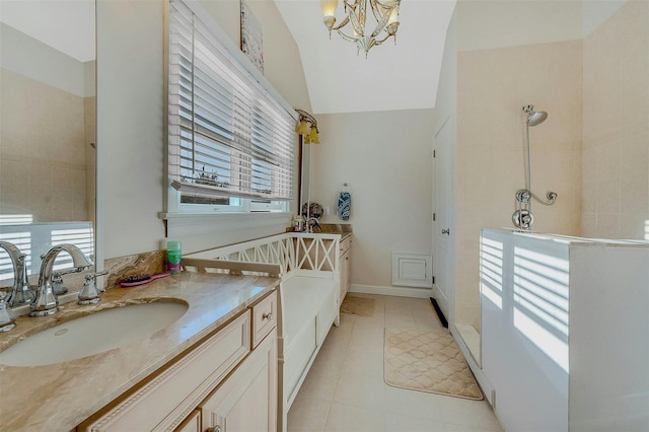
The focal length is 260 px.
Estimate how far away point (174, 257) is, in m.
1.23
